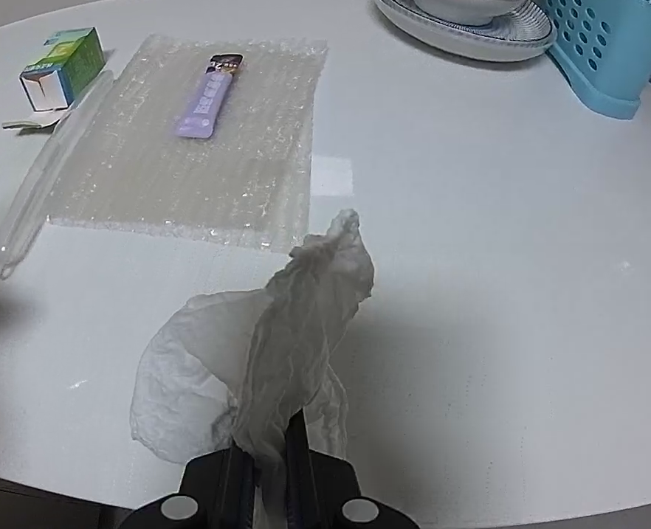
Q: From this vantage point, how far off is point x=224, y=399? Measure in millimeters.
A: 103 millimeters
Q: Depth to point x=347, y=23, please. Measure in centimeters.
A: 41.7 centimeters
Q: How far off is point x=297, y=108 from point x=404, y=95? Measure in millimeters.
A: 89 millimeters
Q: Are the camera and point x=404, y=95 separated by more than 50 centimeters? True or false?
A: false
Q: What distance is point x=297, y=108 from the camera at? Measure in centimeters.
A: 33.4 centimeters
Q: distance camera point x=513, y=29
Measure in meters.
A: 0.405 meters
